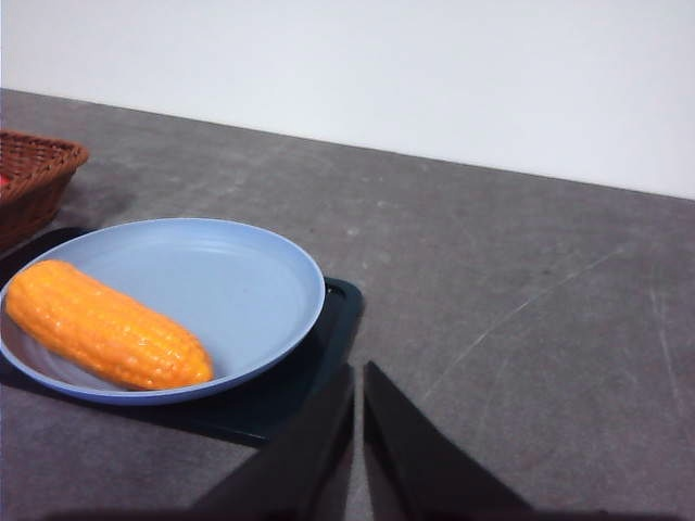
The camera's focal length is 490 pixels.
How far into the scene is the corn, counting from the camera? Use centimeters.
26.4 centimeters.

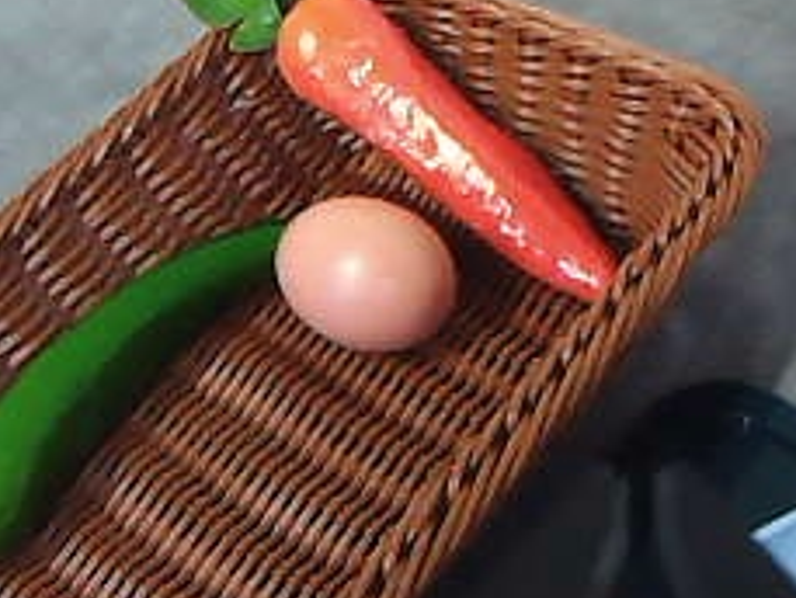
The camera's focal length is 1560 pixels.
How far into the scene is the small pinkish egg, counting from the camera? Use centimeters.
43.8 centimeters.

